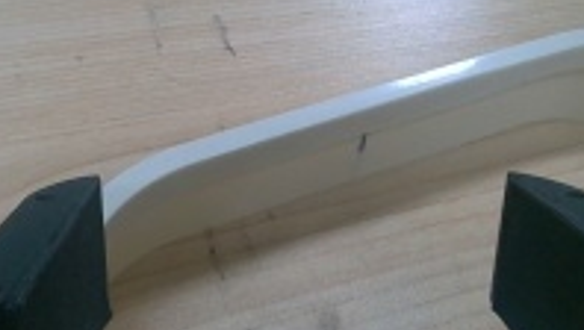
**Let me know the depth of the point at (x=485, y=248). Use centimeters. Leave out the unit.**
16.1

**Estimate how far the point at (x=122, y=325) lies from the point at (x=81, y=128) in the physical scene. Use centimeters. Leave out the unit.**
6.1

**Work out how far the point at (x=166, y=181) is from the camera's viewpoint. Use centimeters. Leave out the unit.**
14.2

**Distance of the point at (x=485, y=248) relative to the point at (x=432, y=160) (centimeters)? Leave out the unit.**
2.9

**Tell me the distance from the viewpoint to the point at (x=81, y=128). Use centimeters. Leave out the unit.**
17.3

**Tell me the distance from the viewpoint to the point at (x=249, y=254). Use centimeters. Leave out the unit.**
15.2

